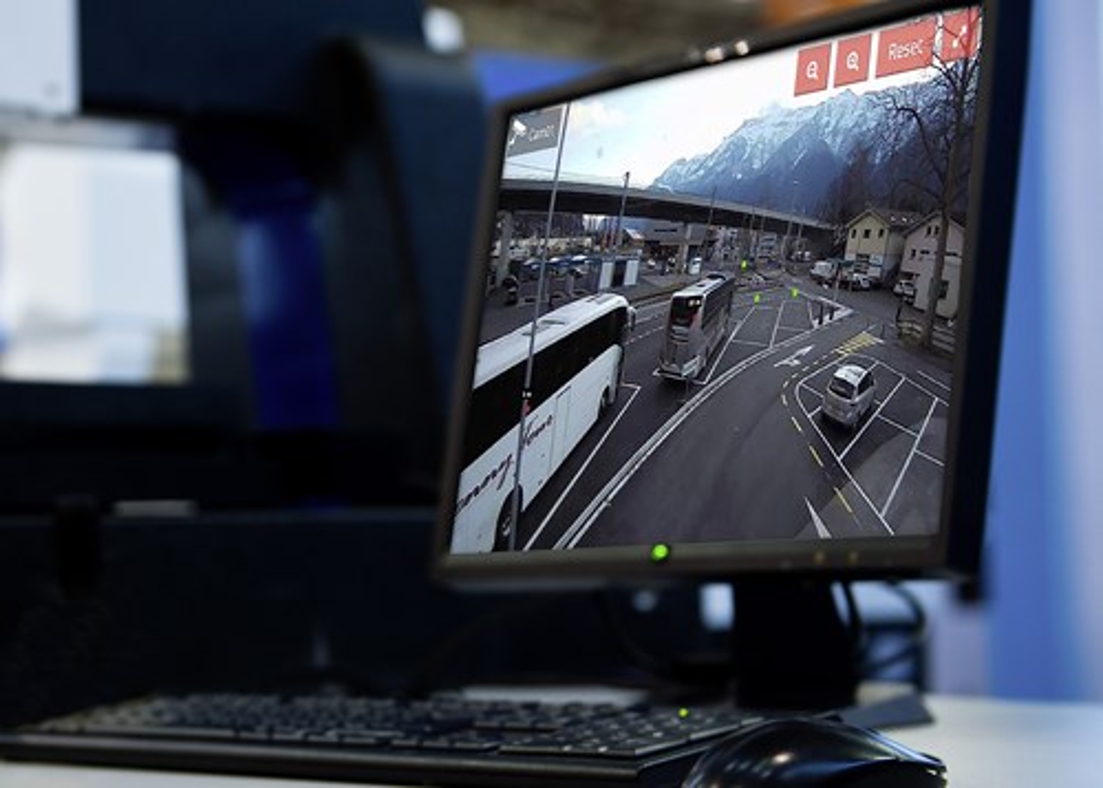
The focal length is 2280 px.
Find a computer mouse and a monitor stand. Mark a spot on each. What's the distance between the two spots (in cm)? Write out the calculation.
Computer mouse: at (812, 758), depth ≈ 94.8 cm
Monitor stand: at (806, 656), depth ≈ 135.7 cm
Offset in the image plane ≈ 4.3 cm
Depth offset = 135.7 − 94.8 = 40.9 cm
Straight-line distance = √(offset in the image plane² + depth offset²) = √(4.3² + 40.9²) = 41.1 cm
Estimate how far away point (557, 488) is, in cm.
130.0
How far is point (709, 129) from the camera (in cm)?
130.6
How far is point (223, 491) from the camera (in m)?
1.632
